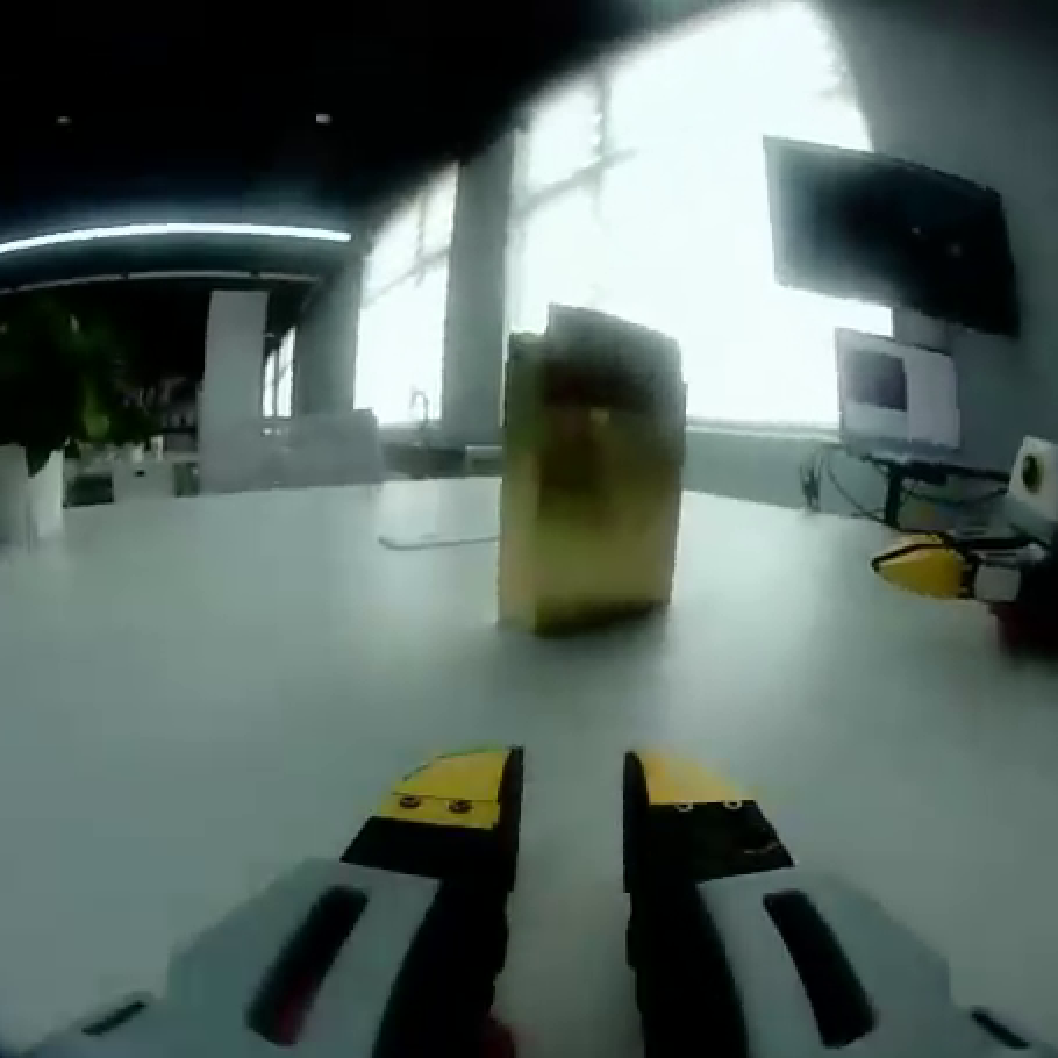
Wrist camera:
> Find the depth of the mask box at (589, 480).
The depth is 10.8 inches.
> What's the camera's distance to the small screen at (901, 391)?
It's roughly 31.4 inches from the lens.
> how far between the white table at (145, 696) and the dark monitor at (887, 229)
~48.7 inches
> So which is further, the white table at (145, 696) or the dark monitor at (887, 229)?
Looks like the dark monitor.
